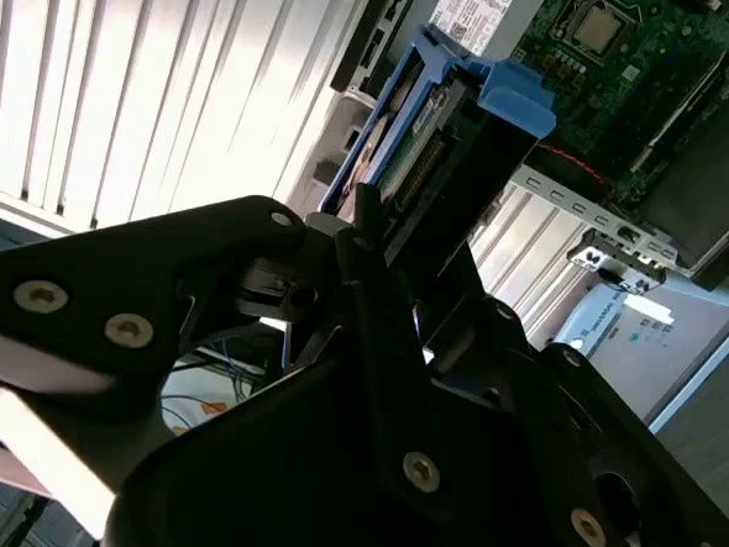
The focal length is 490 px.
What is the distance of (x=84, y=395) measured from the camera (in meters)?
0.07

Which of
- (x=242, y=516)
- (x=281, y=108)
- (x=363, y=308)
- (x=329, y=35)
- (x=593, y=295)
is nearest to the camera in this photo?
(x=242, y=516)

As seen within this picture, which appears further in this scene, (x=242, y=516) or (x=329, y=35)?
(x=329, y=35)

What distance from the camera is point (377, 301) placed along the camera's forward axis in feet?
0.32

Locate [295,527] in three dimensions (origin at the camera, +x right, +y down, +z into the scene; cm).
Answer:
(-0.8, 3.1, 6.0)

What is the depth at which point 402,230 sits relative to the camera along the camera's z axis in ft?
0.45

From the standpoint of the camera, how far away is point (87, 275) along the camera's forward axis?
2.98 inches

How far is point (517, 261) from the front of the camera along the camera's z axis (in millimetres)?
596

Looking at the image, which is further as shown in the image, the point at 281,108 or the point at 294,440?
the point at 281,108

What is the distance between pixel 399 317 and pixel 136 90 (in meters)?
0.52

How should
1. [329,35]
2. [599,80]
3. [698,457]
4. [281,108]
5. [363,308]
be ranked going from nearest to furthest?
1. [363,308]
2. [599,80]
3. [329,35]
4. [281,108]
5. [698,457]

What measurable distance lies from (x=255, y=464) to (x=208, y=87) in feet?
1.68

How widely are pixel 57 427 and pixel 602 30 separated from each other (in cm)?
48.4

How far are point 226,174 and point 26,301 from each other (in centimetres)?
50.9

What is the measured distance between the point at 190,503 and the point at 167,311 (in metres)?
0.03

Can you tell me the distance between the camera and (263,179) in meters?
0.55

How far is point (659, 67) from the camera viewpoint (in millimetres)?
422

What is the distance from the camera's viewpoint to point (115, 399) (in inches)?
2.64

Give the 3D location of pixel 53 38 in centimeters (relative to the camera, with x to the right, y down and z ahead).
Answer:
(-30.9, -23.3, 48.4)

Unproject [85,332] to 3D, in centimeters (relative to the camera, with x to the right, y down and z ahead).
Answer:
(-3.8, 0.8, 6.7)

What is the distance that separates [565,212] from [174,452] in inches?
22.37

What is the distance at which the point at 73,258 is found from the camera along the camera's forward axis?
7.7cm

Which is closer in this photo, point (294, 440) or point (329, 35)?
point (294, 440)
